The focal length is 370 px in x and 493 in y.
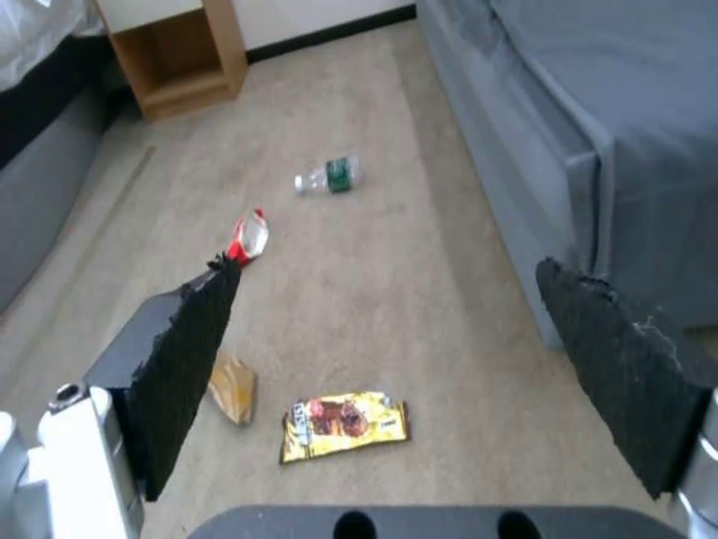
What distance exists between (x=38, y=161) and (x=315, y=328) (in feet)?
3.339

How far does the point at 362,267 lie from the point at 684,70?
547mm

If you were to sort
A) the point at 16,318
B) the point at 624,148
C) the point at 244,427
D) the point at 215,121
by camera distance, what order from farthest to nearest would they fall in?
the point at 215,121
the point at 16,318
the point at 244,427
the point at 624,148

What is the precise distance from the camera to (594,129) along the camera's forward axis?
0.375m

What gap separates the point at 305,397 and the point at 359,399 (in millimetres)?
97

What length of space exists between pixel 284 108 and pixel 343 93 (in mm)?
223

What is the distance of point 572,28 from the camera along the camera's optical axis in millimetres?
510

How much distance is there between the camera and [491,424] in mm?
540

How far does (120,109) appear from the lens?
1.670 meters

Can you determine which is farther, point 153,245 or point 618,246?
point 153,245

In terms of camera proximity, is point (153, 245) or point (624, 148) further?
point (153, 245)

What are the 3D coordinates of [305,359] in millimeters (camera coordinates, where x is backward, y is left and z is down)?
(-671, 101, 125)

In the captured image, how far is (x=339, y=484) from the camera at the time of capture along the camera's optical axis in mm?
529

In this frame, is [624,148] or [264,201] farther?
[264,201]

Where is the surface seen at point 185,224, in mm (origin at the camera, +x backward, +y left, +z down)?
(-1010, 485, -93)

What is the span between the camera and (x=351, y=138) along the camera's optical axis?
3.698 ft

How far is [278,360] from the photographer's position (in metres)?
0.680

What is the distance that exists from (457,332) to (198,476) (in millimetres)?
465

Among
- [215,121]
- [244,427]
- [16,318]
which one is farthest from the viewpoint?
[215,121]

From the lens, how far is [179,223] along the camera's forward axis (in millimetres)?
1020

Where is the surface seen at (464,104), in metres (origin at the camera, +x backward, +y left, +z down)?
(-0.893, -0.257, -0.304)

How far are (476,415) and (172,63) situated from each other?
5.653ft

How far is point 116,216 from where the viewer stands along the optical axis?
3.639 feet
